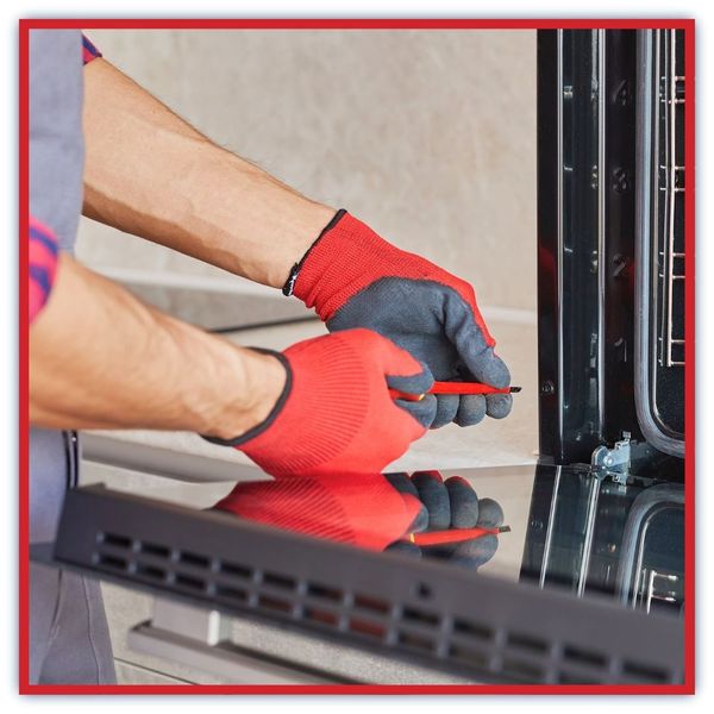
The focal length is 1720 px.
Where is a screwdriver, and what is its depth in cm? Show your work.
Location: (455, 390)
Edge pixels: (389, 394), (519, 387)
Size in pixels = √((519 − 389)² + (394 − 387)²) = 130 px
True size ≈ 11.5 cm
Depth = focal length × true size / size in pixels = 1720 × 11.5 / 130 = 152.2 cm
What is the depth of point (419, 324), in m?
1.588
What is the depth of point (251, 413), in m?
1.309
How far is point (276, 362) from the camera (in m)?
1.325
